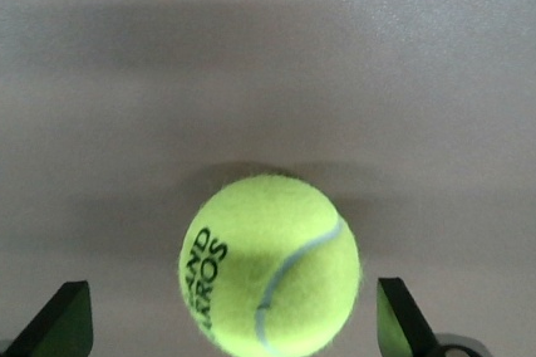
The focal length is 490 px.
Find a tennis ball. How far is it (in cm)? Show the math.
Location: (270, 267)
Endpoints: (228, 187), (311, 353)
Size in pixels = sqrt((311 - 228)^2 + (353 - 187)^2) = 186 px
Real size: about 6.0 cm
Distance from the camera = focal length * real size / size in pixels = 490 * 6.0 / 186 = 15.8 cm
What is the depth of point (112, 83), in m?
0.199
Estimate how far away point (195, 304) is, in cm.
15.5
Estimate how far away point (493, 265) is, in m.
0.203
